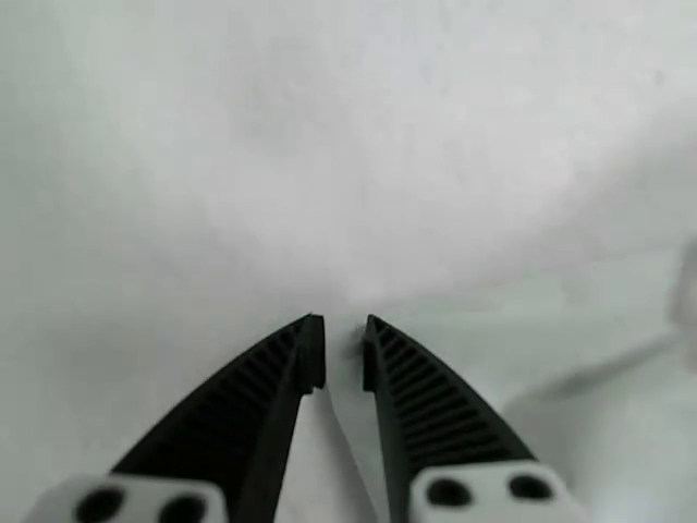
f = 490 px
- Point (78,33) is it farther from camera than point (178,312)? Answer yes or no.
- No
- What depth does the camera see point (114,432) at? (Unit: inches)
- It's about 5.5 inches away.
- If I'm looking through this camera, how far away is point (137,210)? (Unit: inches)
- About 4.8 inches.
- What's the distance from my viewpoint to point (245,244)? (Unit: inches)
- Somewhere near 4.9 inches.
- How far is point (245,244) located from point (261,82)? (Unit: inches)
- Roughly 1.5 inches in a straight line.
